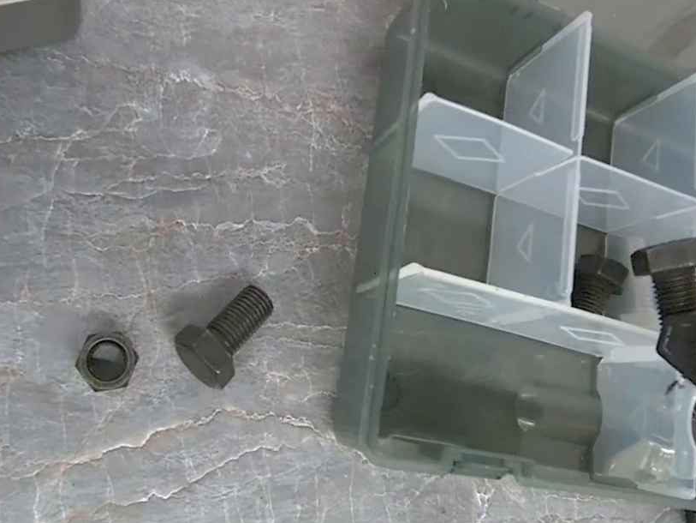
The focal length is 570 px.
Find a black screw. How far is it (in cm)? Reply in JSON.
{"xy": [208, 344], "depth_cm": 21.8}
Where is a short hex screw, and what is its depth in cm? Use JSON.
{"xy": [670, 261], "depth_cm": 22.1}
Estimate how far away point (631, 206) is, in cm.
27.4
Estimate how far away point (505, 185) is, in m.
0.278
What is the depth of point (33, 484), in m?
0.215
